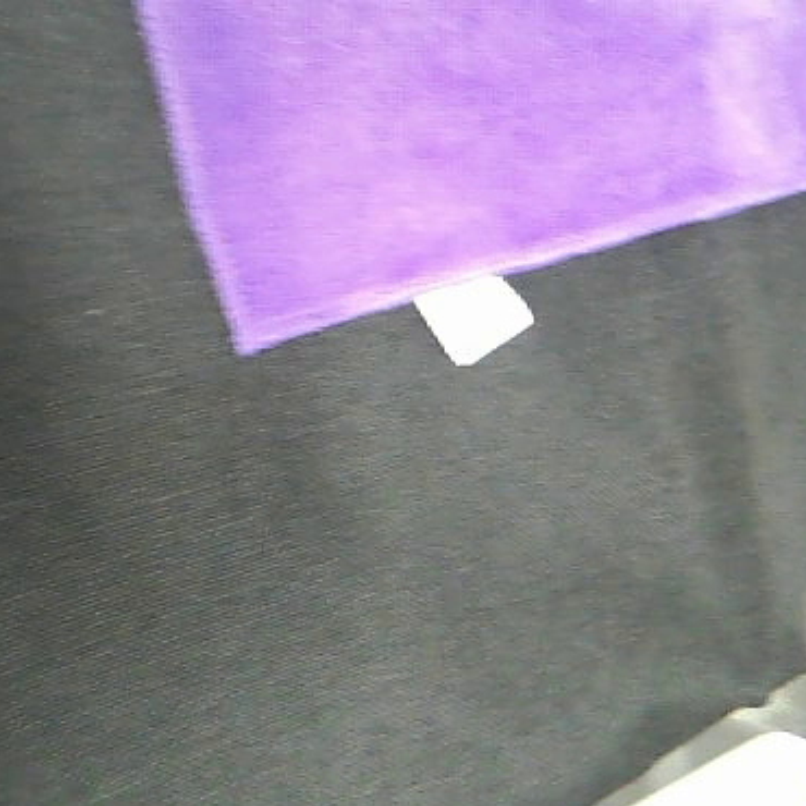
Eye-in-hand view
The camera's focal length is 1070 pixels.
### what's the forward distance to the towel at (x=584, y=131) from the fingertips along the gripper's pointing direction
Looks like 22.7 centimetres.

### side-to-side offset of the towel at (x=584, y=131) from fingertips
Around 5.6 centimetres right.

